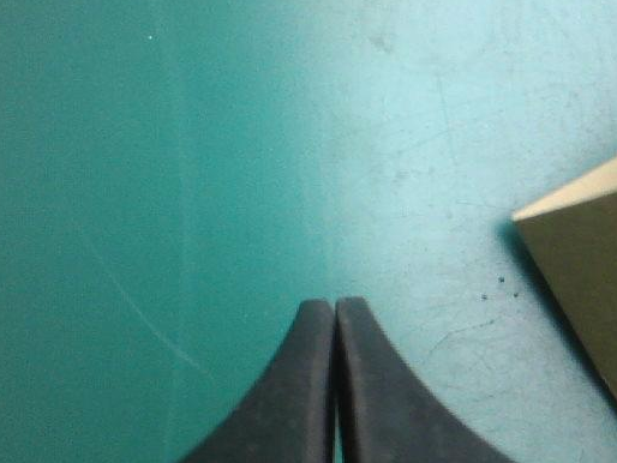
<question>Give me the range from the camera to point (405, 216). Measure in centimeters.</question>
<answer>33 cm.</answer>
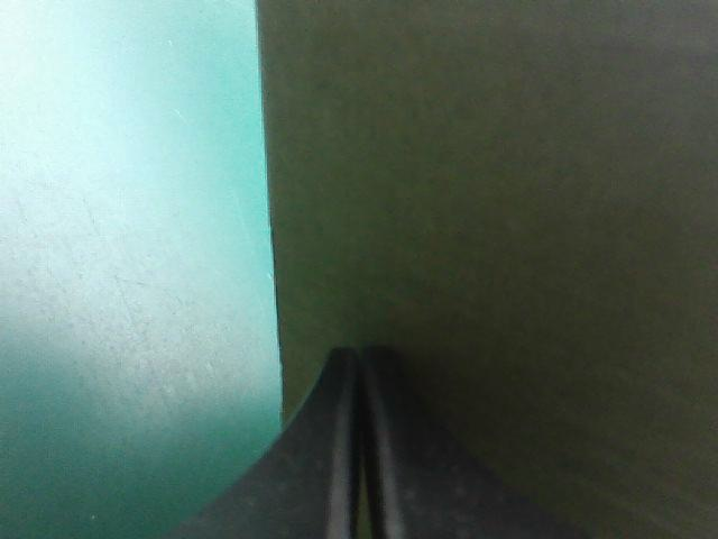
<question>Give me the range from the camera to point (134, 381). Measure in centimeters.</question>
<answer>34 cm.</answer>
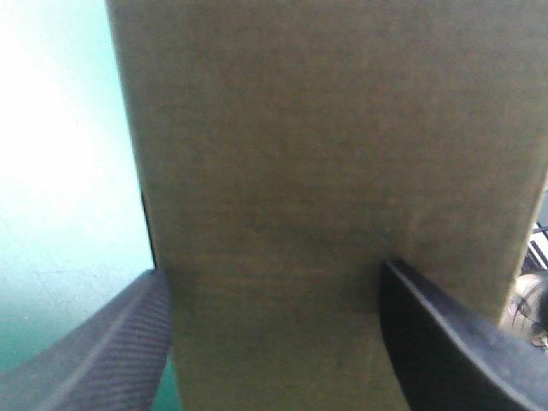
<question>Give me the range from the camera to point (357, 372). Measure in centimeters.</question>
<answer>13 cm.</answer>
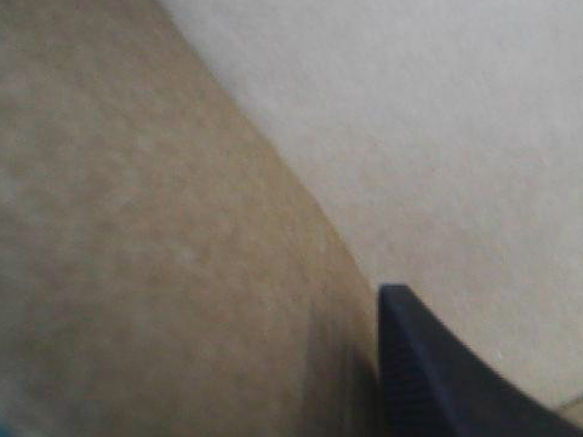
<question>Give me the range from the camera to point (444, 57). Measure in centimeters.</question>
<answer>16 cm.</answer>
